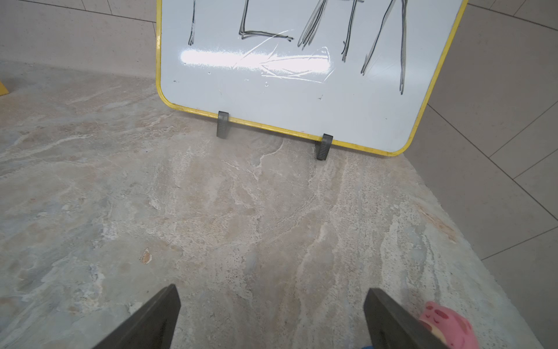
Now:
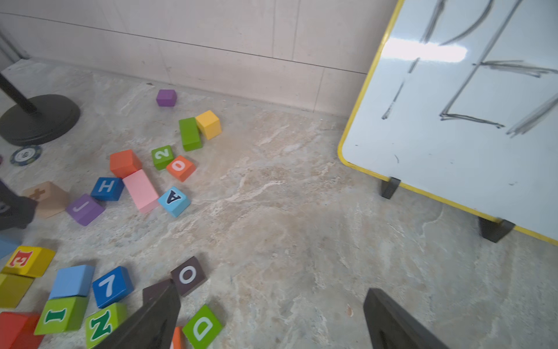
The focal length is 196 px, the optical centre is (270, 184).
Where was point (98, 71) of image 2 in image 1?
out of view
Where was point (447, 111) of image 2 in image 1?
[244, 28]
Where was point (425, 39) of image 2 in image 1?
out of view
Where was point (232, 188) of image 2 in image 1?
[0, 147]
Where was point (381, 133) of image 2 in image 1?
[194, 62]
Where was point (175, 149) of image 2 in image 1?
out of view
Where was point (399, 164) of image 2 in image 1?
[224, 97]
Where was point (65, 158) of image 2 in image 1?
out of view
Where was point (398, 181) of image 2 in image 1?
[226, 114]
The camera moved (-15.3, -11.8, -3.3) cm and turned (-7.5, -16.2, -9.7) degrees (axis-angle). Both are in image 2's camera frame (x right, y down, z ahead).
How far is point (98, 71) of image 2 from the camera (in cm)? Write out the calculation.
In image 1: out of view, so can't triangulate
Depth ≈ 47.2 cm
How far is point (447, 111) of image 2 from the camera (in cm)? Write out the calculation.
In image 1: (244, 28)
Lens distortion: small, but non-square pixels can throw off triangulation
Depth ≈ 24.0 cm
